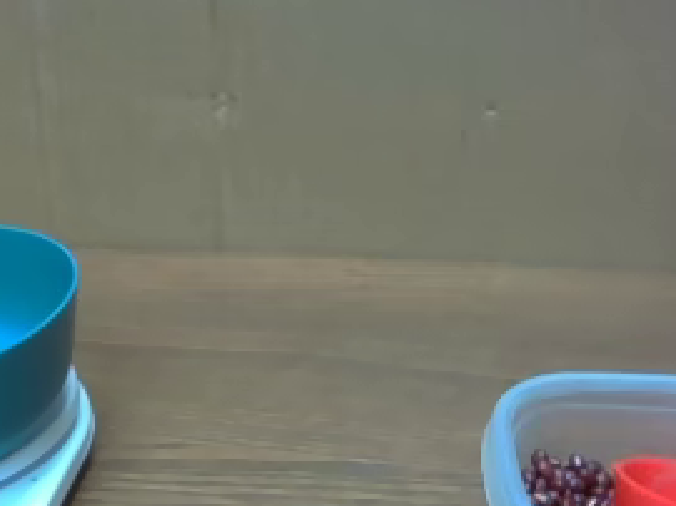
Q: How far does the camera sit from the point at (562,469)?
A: 13.4 in
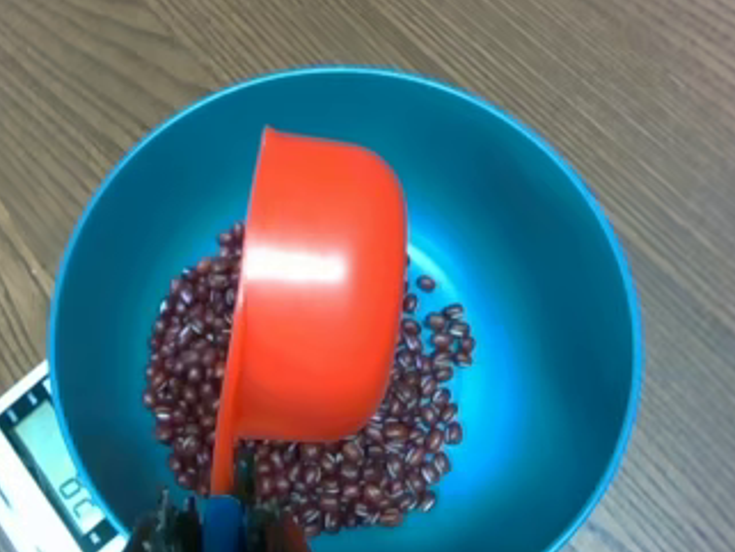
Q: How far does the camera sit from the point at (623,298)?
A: 8.7 in
